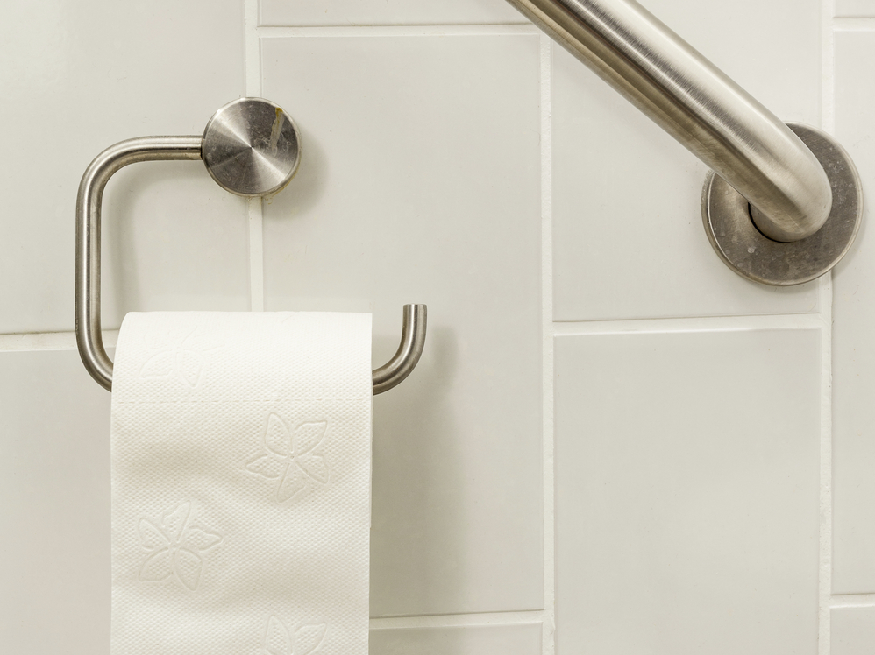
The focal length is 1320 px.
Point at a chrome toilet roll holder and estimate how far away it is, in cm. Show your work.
Location: (237, 169)
Opposite edges: (76, 195), (424, 306)
Size in pixels = √((424 − 76)² + (306 − 195)²) = 365 px
Actual size ≈ 14.3 cm
Depth = focal length × actual size / size in pixels = 1320 × 14.3 / 365 = 51.7 cm
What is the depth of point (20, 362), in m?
0.53
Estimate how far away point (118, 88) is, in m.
0.53
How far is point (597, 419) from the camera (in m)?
0.55
